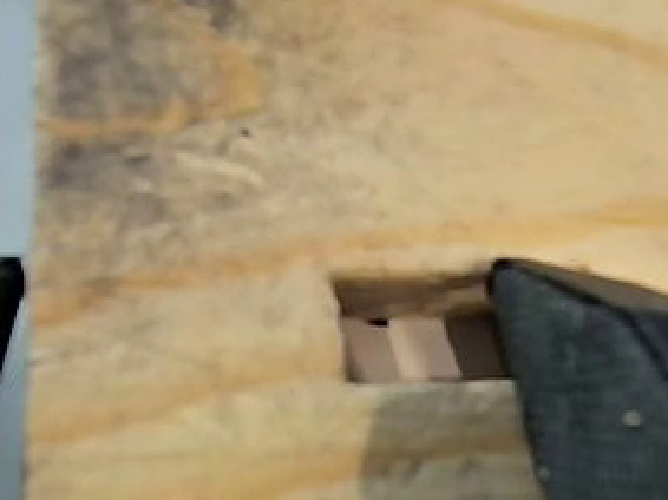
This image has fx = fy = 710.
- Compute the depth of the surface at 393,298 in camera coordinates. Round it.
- 10 centimeters
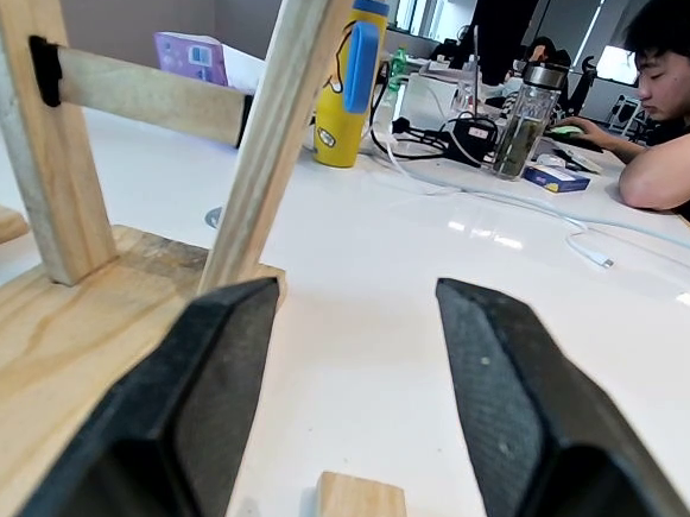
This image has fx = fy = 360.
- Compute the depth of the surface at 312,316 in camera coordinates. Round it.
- 26 centimeters
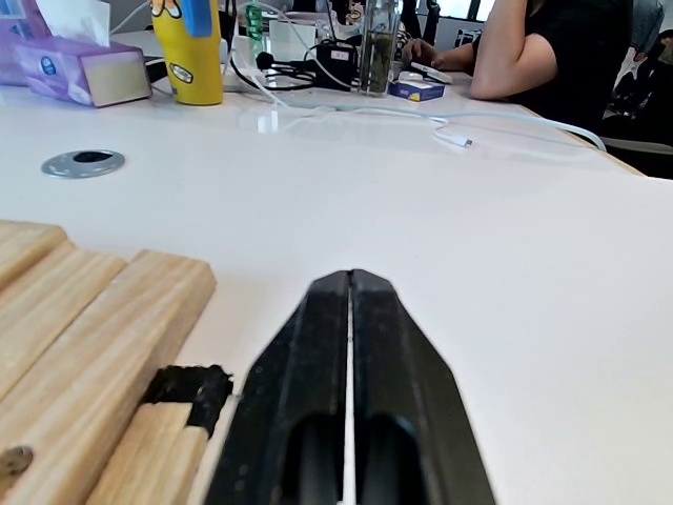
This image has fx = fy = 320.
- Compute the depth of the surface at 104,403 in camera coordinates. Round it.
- 10 centimeters
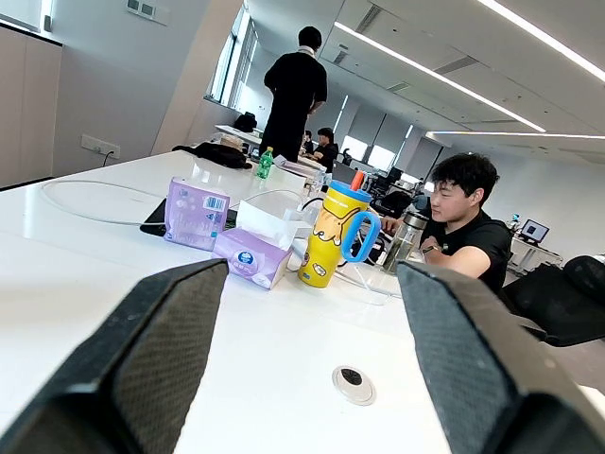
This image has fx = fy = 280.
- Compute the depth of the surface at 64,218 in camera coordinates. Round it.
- 46 centimeters
